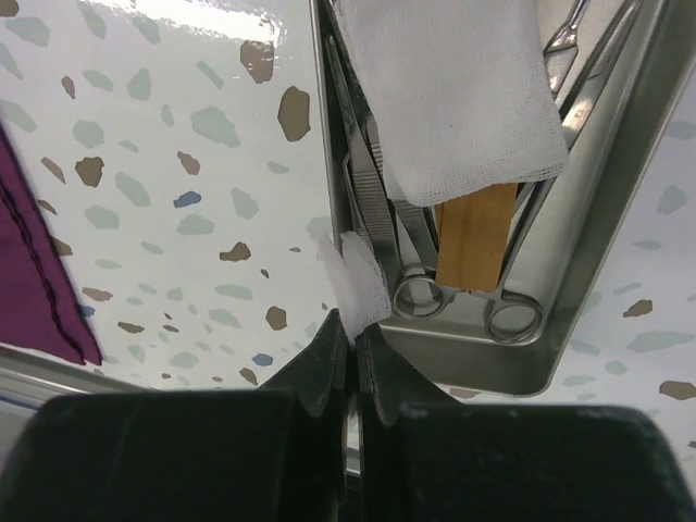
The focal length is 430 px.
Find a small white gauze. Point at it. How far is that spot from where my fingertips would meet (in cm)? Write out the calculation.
Where the fingertips would meet: at (352, 319), depth ≈ 14.9 cm
Small white gauze: at (450, 71), depth ≈ 11.5 cm
Forward = object depth − fingertip depth = 11.5 − 14.9 = -3.4 cm
Right of the fingertips ≈ 2.7 cm
Down from the fingertips ≈ -7.1 cm
Straight-line distance = √(forward² + right² + down²) = √((-3.4)² + 2.7² + (-7.1)²) = 8.3 cm
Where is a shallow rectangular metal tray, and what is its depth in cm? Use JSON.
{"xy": [448, 347], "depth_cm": 21.4}
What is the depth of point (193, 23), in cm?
13.9
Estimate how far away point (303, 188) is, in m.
0.175
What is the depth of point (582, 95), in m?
0.130
